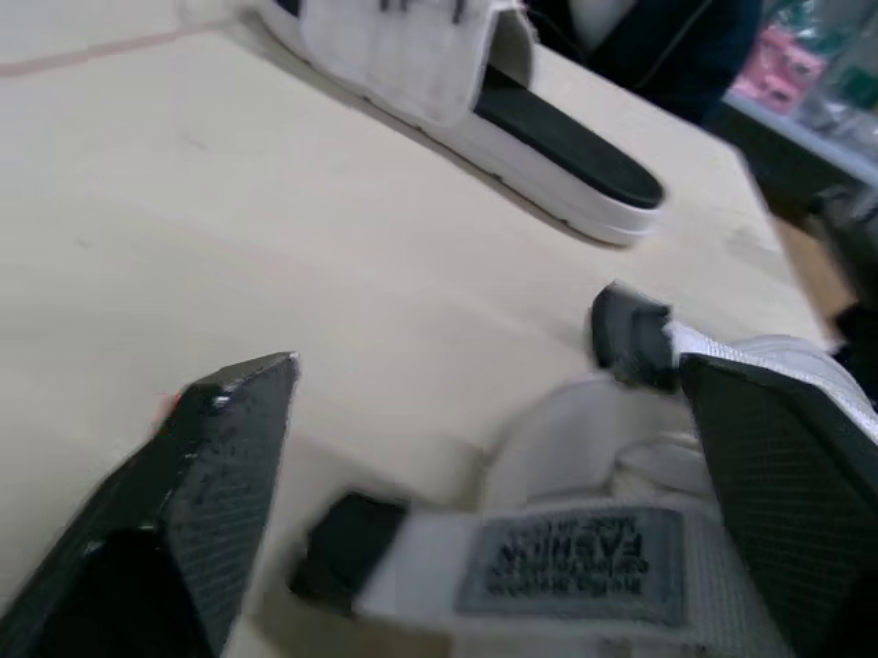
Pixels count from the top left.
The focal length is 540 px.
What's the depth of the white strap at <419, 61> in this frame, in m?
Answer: 0.28 metres
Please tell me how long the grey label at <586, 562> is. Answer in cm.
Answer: 3 centimetres
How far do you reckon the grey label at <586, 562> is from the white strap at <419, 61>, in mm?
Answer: 265 millimetres
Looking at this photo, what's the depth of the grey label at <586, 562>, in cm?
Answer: 8 centimetres
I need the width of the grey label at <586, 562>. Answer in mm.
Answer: 15 millimetres
